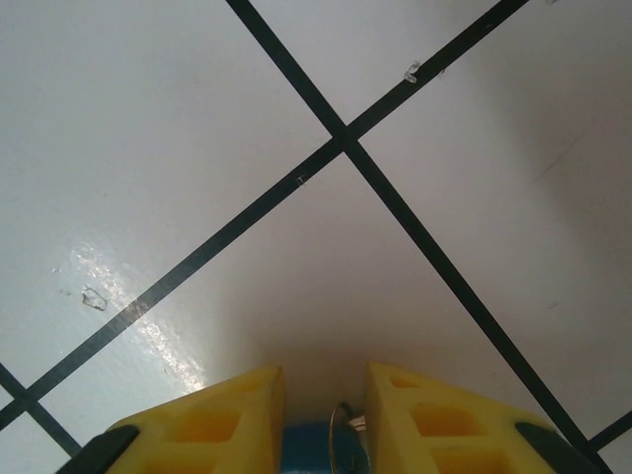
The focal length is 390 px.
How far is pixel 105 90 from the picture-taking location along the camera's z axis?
0.087m

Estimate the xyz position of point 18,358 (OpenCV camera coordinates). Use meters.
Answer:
(-0.072, 0.029, 0.094)

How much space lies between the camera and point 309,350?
0.095 meters

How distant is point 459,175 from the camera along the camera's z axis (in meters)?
0.090

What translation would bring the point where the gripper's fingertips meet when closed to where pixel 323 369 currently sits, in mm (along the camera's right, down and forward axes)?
(0, -3, 2)

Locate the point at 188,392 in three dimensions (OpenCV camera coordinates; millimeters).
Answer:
(-32, 37, 96)

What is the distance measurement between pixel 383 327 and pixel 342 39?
0.220ft

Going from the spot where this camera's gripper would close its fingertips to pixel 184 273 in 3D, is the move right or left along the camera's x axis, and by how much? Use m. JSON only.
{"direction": "left", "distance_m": 0.033}

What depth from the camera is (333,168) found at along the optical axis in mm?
89

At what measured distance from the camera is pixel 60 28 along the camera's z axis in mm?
85

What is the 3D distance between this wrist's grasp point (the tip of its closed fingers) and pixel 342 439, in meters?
0.015

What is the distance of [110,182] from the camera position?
0.292 feet

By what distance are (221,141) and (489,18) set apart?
2.59 inches

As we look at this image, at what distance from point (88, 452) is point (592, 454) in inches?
4.53

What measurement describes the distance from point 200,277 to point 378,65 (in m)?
0.063

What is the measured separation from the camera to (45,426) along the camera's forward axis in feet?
0.316

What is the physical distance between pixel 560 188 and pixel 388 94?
0.151 feet

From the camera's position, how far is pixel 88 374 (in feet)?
0.311

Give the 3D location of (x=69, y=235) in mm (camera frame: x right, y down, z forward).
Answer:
(-58, -1, 91)

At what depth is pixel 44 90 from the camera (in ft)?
0.284

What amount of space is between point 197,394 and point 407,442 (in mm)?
40

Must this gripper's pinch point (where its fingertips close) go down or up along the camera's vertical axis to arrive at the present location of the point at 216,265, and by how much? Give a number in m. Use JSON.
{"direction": "up", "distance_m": 0.029}
